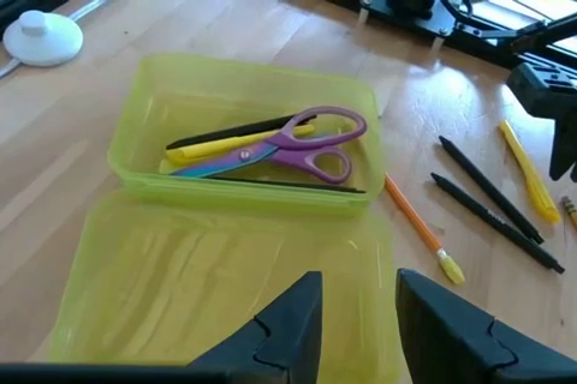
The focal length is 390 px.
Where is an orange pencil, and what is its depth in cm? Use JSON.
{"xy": [452, 270], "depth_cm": 32.8}
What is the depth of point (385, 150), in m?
0.403
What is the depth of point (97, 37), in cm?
42.5
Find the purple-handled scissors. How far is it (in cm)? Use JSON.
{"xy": [281, 149], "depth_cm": 35.0}
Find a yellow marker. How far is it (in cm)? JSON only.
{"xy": [543, 204], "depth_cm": 38.6}
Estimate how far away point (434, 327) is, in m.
0.077
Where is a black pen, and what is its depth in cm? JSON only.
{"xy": [480, 210], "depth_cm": 37.1}
